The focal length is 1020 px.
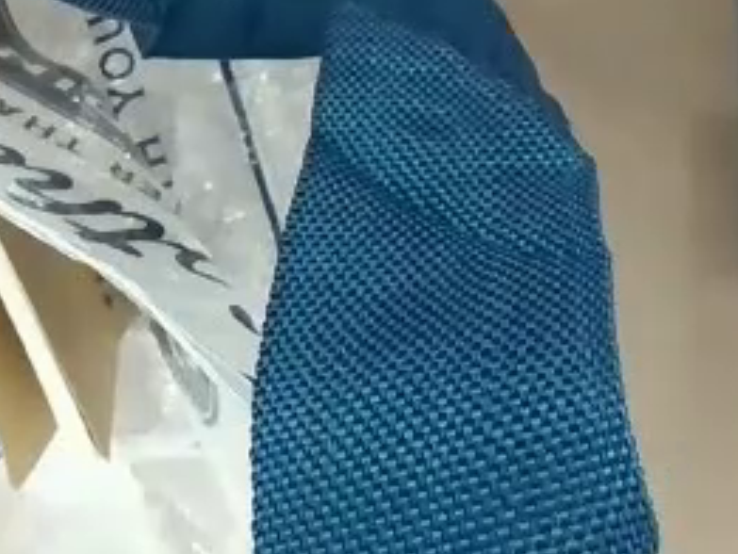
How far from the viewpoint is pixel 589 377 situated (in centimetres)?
11.6

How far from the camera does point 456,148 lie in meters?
0.13

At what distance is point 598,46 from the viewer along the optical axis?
324 mm

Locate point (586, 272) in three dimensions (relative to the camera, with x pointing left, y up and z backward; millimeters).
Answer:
(-27, 1, -126)

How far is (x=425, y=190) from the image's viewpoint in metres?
0.13

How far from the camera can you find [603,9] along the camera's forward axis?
321 mm

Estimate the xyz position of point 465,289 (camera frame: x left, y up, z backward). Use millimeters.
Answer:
(-12, -1, -121)

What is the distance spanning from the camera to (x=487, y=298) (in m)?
0.12

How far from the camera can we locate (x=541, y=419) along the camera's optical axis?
11.2 cm

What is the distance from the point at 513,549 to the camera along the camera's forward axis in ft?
0.34

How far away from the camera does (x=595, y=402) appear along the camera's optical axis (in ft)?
0.38

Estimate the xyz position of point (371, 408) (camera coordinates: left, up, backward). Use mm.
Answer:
(0, -14, -111)
